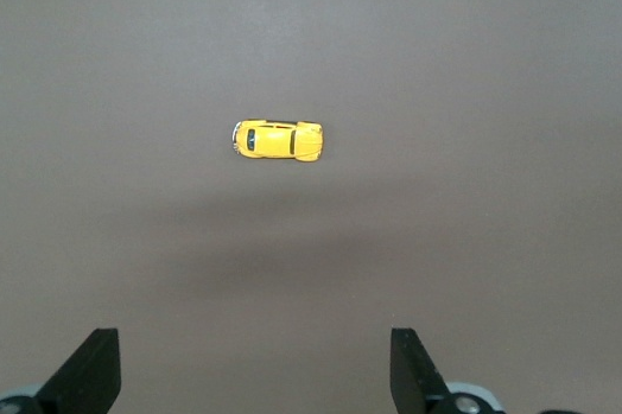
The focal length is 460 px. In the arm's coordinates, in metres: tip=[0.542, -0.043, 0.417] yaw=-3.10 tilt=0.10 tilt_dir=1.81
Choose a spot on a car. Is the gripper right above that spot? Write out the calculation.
Car: pixel (277, 141)
Where the gripper would land: (271, 156)
Offset right in the image ≈ 0.008 m
Offset up in the image ≈ 0.018 m
Image right, in the arm's axes = (cos(yaw), sin(yaw)) = (cos(-3.10), sin(-3.10)) = (-0.999, -0.042)
Image up, in the arm's axes = (-sin(yaw), cos(yaw)) = (0.042, -0.999)
Move = offset right · image right + offset up · image up = 0.008 · (-0.999, -0.042) + 0.018 · (0.042, -0.999) = (-0.007, -0.018) m
Goal = tip + move = (0.542, -0.043) + (-0.007, -0.018) = (0.535, -0.061) m
Distance to move = √((-0.007)² + (-0.018)²) = 0.019 m
Lined up (within 0.02 m)? 0.019 < 0.02, so yes
